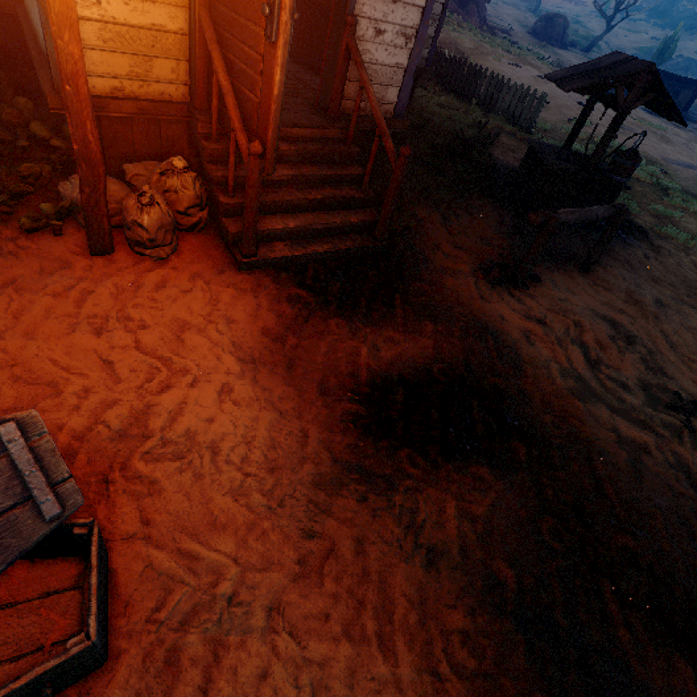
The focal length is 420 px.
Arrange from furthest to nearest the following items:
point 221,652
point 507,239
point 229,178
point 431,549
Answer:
point 507,239 → point 229,178 → point 431,549 → point 221,652

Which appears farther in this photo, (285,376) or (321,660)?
(285,376)

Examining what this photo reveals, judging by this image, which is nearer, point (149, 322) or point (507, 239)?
point (149, 322)

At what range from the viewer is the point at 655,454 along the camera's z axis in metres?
3.55

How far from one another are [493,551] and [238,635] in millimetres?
1516

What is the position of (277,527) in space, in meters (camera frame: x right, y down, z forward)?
(-0.40, 1.00, 2.42)

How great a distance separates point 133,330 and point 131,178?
79.3 inches

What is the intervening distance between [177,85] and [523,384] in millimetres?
4440

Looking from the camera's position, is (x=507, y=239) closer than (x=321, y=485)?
No

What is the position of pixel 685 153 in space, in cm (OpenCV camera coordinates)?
(1230, -715, 1536)

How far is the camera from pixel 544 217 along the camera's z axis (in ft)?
14.8

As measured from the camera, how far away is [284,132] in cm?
456

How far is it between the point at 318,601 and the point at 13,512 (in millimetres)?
1433

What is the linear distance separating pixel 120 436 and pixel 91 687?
1.22 meters

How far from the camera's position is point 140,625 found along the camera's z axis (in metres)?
1.95

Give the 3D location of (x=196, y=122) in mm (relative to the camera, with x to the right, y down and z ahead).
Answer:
(-1574, -2341, 4217)

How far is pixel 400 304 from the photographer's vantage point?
424 cm

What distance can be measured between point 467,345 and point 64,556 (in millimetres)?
3349

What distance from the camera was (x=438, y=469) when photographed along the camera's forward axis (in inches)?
116

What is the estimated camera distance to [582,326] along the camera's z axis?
4.76 meters

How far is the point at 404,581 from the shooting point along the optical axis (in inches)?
92.5

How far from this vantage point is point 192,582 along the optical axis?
6.91ft

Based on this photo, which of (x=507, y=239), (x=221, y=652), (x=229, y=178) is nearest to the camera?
(x=221, y=652)
